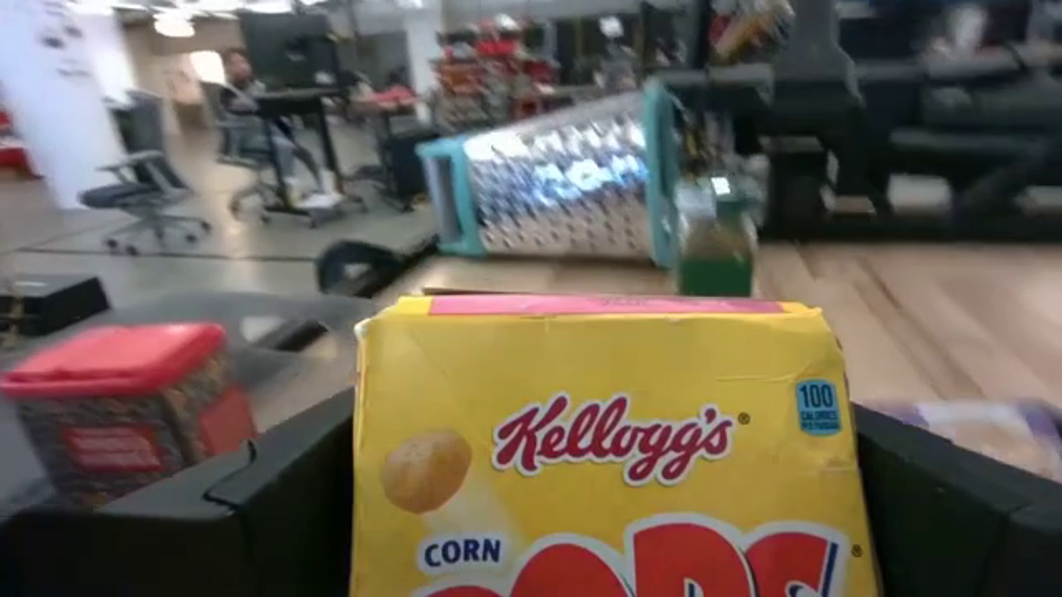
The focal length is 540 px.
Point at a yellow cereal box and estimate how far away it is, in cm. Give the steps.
Location: (606, 436)
Edge pixels: (355, 446), (853, 446)
Span in pixels = 853 − 355 = 498 px
Real span ≈ 6.8 cm
Distance = focal length × real span ÷ span in pixels = 540 × 6.8 ÷ 498 = 7.4 cm
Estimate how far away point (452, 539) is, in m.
0.068
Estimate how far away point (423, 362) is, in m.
0.075
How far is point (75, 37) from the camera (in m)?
3.823
